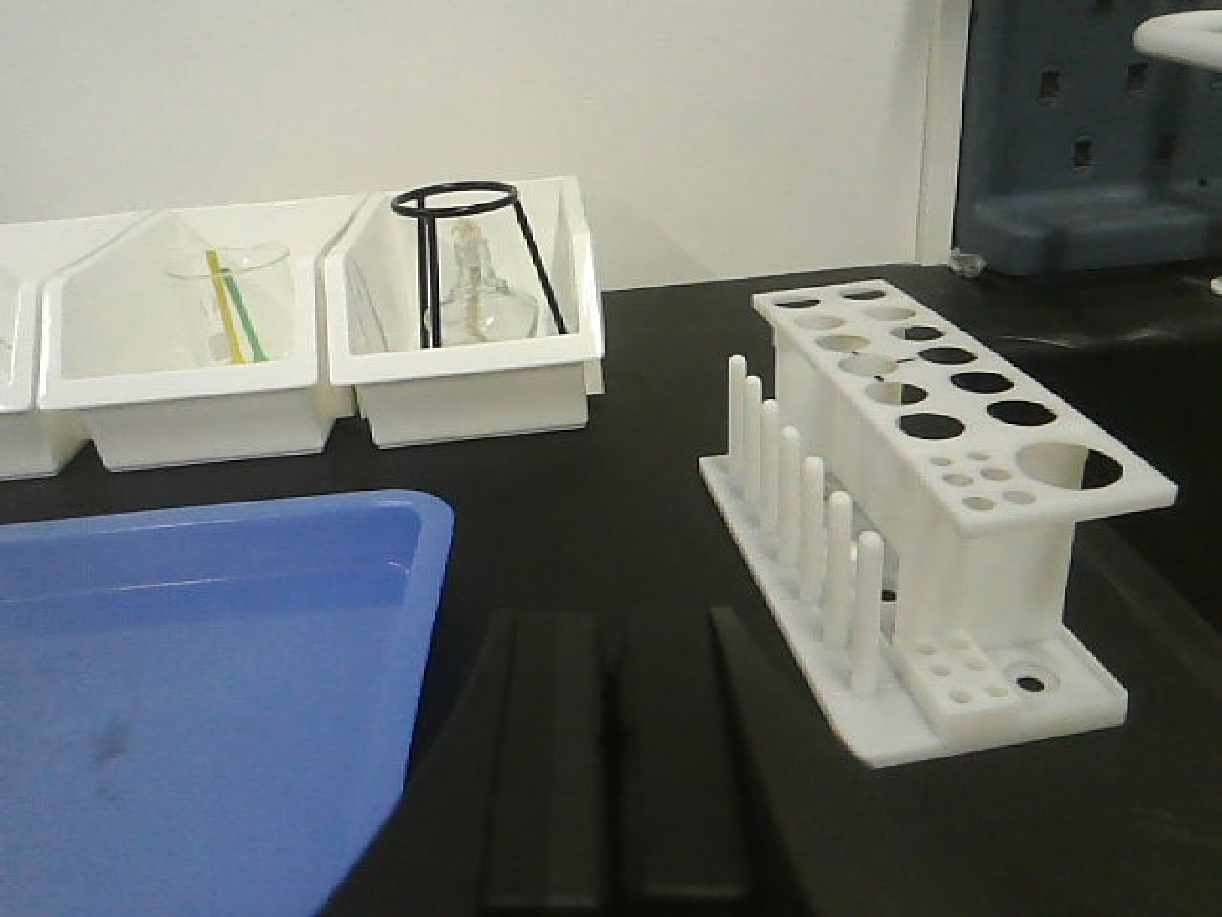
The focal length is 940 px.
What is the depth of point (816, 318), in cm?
45.0
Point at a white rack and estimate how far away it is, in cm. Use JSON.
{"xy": [936, 650], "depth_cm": 34.7}
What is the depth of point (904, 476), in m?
0.34
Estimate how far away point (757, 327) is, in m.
0.71
